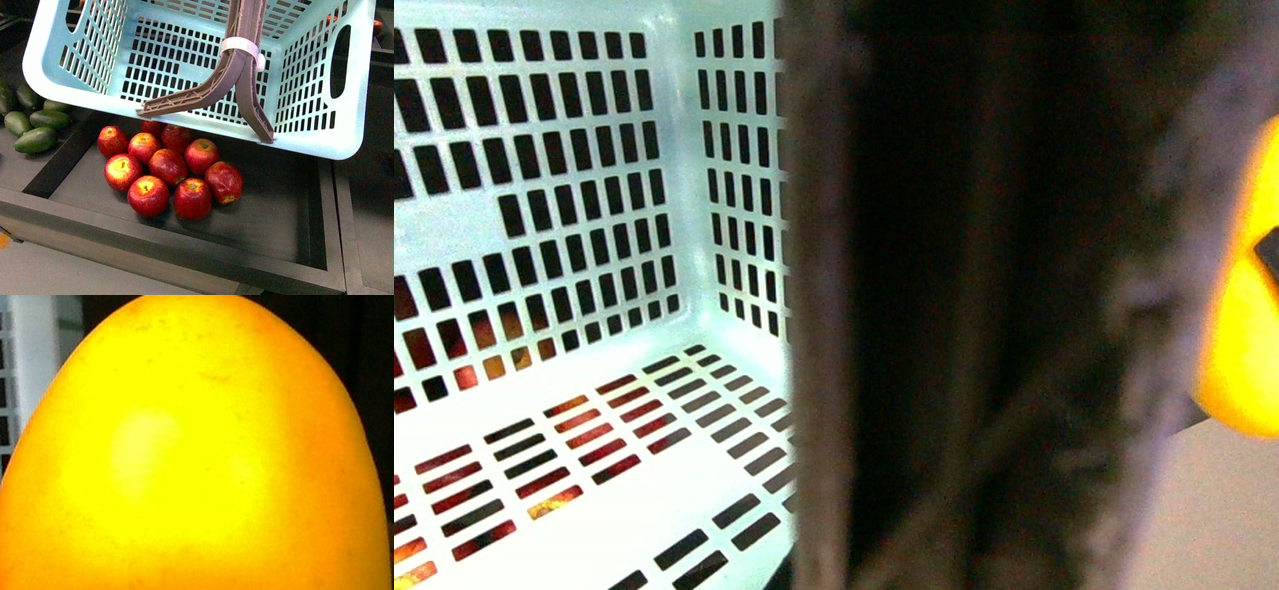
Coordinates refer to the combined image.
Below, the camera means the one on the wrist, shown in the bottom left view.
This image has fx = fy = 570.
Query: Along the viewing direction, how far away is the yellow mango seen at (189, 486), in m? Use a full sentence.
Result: The yellow mango seen at (189, 486) has a depth from the camera of 0.068 m.
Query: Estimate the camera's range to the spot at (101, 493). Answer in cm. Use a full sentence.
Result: The spot at (101, 493) sits 6.8 cm from the camera.
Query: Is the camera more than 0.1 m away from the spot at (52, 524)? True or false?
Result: False.
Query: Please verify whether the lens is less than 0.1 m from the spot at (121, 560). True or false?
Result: True.
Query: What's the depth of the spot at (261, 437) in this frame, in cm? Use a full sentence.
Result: The range from the camera to the spot at (261, 437) is 7.1 cm.
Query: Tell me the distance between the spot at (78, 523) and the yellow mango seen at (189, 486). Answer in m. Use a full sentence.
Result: The distance of the spot at (78, 523) from the yellow mango seen at (189, 486) is about 0.014 m.
